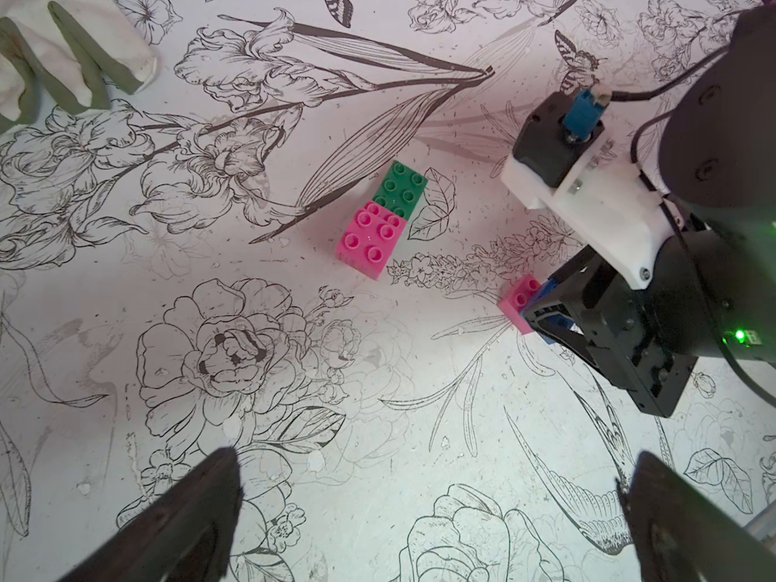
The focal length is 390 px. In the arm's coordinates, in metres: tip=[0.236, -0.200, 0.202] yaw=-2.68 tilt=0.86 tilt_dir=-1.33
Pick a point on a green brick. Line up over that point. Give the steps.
Green brick: pixel (401, 189)
Spot straight below the gripper: (366, 433)
Error right in the image ≈ 0.015 m
Error up in the image ≈ 0.165 m
Image right, in the arm's axes = (cos(yaw), sin(yaw)) = (cos(-2.68), sin(-2.68)) = (-0.895, -0.445)
Image up, in the arm's axes = (-sin(yaw), cos(yaw)) = (0.445, -0.895)
Move = error right · image right + error up · image up = 0.015 · (-0.895, -0.445) + 0.165 · (0.445, -0.895) = (0.060, -0.154) m
Goal = tip + move = (0.236, -0.200) + (0.060, -0.154) = (0.296, -0.354) m
Distance to move = √(0.060² + (-0.154)²) = 0.165 m
Lined up before the move (within 0.02 m)? 0.165 ≥ 0.02, so no
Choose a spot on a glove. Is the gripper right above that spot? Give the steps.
Glove: pixel (15, 28)
Spot straight below the gripper: (366, 433)
Error right in the image ≈ -0.263 m
Error up in the image ≈ 0.253 m
Image right, in the arm's axes = (cos(yaw), sin(yaw)) = (cos(-2.68), sin(-2.68)) = (-0.895, -0.445)
Image up, in the arm's axes = (-sin(yaw), cos(yaw)) = (0.445, -0.895)
Move = error right · image right + error up · image up = -0.263 · (-0.895, -0.445) + 0.253 · (0.445, -0.895) = (0.348, -0.109) m
Goal = tip + move = (0.236, -0.200) + (0.348, -0.109) = (0.584, -0.309) m
Distance to move = √(0.348² + (-0.109)²) = 0.365 m
Lined up (within 0.02 m)? 0.365 ≥ 0.02, so no
